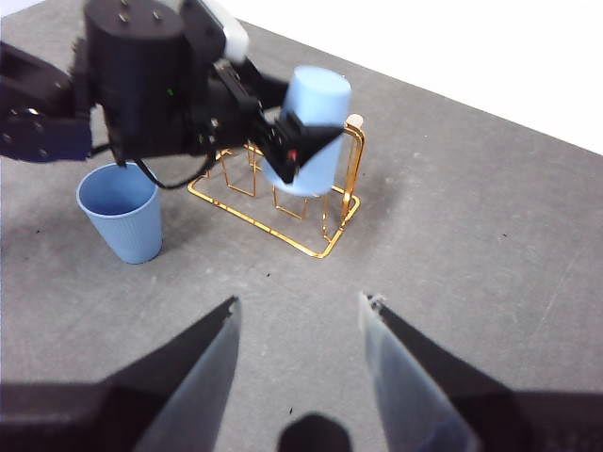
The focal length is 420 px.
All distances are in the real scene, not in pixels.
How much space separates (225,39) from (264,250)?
0.965 ft

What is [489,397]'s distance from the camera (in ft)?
0.21

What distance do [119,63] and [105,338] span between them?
31.2 cm

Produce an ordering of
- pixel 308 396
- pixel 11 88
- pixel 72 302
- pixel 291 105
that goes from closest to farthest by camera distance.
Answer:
pixel 11 88 < pixel 291 105 < pixel 308 396 < pixel 72 302

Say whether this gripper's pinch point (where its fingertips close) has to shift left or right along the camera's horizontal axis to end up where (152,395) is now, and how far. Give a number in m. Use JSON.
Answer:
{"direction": "left", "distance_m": 0.025}

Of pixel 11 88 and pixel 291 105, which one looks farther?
pixel 291 105

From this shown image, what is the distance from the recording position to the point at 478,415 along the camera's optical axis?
0.07 m

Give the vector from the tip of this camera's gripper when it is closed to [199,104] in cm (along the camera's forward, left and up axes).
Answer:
(18.9, 8.3, 11.7)

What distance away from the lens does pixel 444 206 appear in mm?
633

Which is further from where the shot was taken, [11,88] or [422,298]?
[422,298]

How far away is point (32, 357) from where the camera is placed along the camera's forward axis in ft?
1.45

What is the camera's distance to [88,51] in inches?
11.07

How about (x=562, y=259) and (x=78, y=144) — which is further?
(x=562, y=259)

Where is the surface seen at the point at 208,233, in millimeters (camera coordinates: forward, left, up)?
(563, 133, -11)

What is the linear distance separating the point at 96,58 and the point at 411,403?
0.28m

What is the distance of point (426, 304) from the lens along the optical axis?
529mm

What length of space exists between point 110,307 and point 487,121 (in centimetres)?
68.0

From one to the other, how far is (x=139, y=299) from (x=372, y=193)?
0.35 m

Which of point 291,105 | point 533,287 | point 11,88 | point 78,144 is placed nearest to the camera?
point 11,88

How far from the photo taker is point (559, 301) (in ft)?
1.80

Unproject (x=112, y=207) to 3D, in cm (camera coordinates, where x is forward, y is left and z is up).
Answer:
(50.8, 23.4, 2.0)

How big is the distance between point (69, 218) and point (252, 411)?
0.34 metres

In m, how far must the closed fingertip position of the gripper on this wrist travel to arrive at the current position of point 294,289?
0.39

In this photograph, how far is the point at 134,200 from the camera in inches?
20.30

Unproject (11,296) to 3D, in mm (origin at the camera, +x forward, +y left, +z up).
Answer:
(480, 335, -81)

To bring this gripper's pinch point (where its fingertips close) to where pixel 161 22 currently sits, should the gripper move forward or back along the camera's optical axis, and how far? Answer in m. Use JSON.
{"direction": "forward", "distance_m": 0.141}

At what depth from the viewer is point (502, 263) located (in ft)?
1.90
